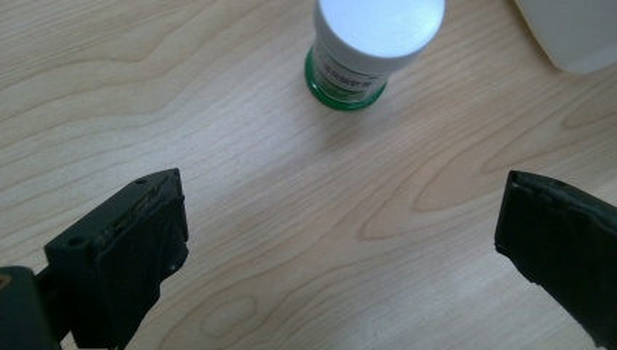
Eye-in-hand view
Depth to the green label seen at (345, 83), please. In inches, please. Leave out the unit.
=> 4.7
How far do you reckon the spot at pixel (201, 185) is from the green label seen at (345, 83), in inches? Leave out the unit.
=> 2.9
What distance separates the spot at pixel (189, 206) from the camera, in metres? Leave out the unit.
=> 0.137
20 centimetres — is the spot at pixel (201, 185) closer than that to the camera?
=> yes
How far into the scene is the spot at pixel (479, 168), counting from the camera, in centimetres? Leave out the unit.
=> 15.0
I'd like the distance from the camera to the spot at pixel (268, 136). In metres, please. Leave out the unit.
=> 0.143
